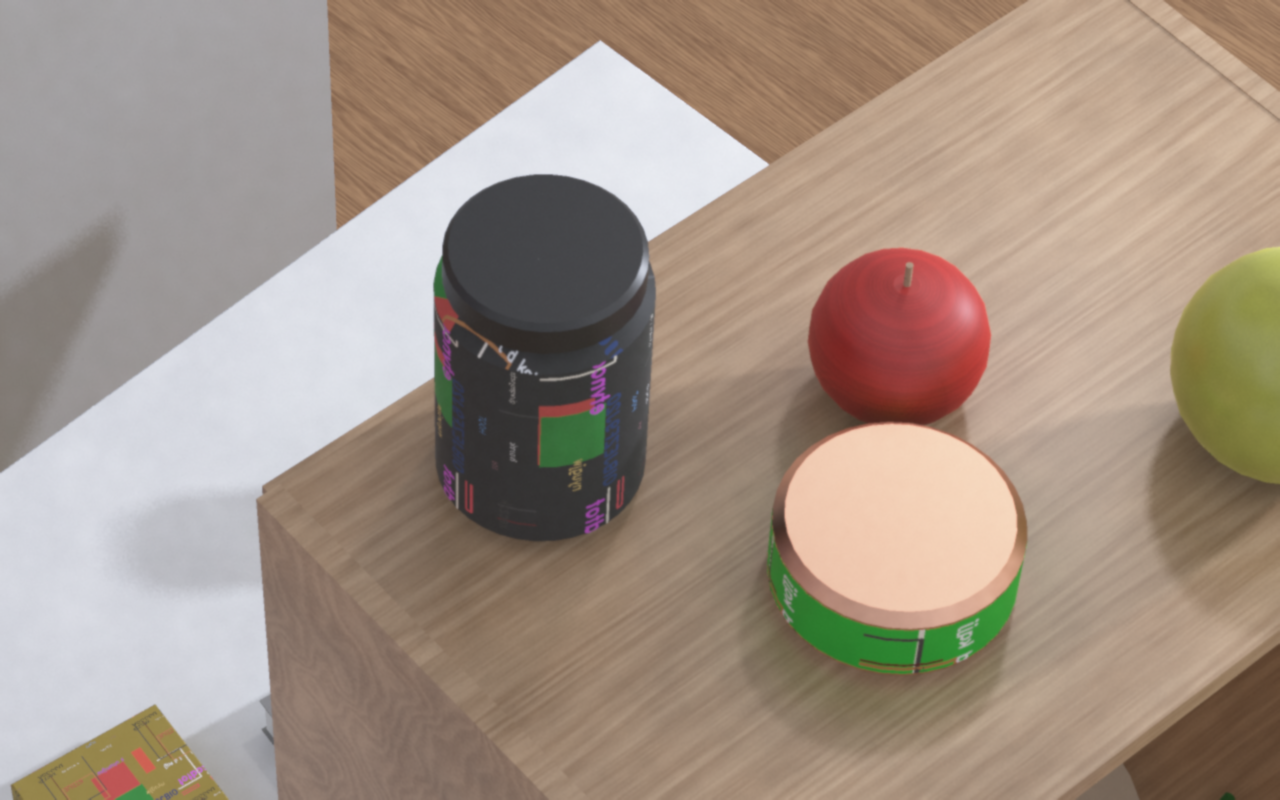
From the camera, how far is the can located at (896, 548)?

About 124 centimetres.

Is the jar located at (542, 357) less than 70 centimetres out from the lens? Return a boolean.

False

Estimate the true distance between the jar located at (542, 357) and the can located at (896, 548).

That's roughly 14 centimetres.

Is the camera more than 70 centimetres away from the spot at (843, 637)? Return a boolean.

True

